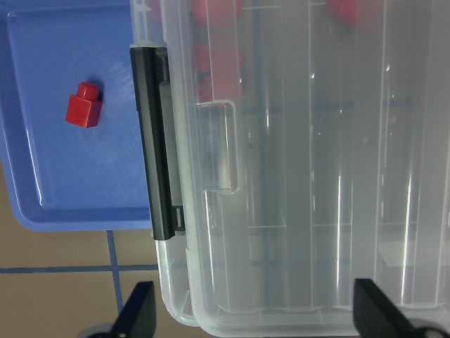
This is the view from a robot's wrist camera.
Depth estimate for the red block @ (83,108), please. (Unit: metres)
0.432 metres
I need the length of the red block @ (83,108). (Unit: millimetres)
59 millimetres
